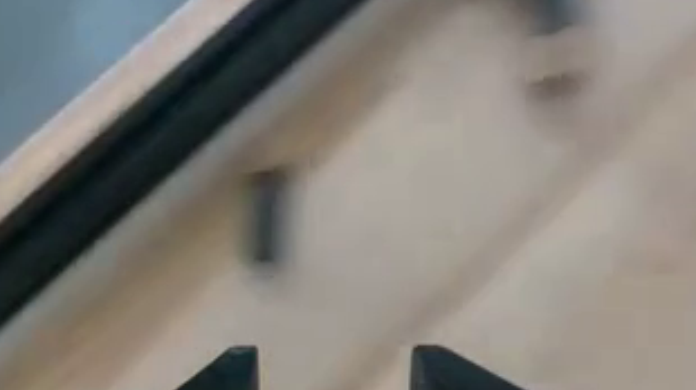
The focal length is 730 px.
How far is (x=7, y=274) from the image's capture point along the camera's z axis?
8.72 inches

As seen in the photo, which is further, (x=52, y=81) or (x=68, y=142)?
(x=52, y=81)

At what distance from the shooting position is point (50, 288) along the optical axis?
0.231 m

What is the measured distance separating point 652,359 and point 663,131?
77 mm

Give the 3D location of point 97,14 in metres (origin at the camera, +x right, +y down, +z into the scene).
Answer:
(-0.428, -0.308, 1.232)

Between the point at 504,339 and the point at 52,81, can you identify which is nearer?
the point at 504,339

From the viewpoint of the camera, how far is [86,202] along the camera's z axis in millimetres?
229

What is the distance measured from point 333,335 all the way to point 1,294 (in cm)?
10.7

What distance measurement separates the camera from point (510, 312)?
0.236m

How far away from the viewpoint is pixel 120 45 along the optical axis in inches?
47.80

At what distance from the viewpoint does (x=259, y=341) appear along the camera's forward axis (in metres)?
0.229

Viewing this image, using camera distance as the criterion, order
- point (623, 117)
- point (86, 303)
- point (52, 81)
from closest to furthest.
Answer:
point (86, 303), point (623, 117), point (52, 81)

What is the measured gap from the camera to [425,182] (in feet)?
0.811

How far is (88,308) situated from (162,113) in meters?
0.069

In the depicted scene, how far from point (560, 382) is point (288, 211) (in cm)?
10.2

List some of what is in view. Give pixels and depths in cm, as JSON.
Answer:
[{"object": "black frame rail", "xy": [117, 182], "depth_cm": 23.2}]

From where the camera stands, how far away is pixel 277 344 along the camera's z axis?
0.751ft

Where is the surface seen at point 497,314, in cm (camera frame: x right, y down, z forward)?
(4.7, 3.9, 23.5)
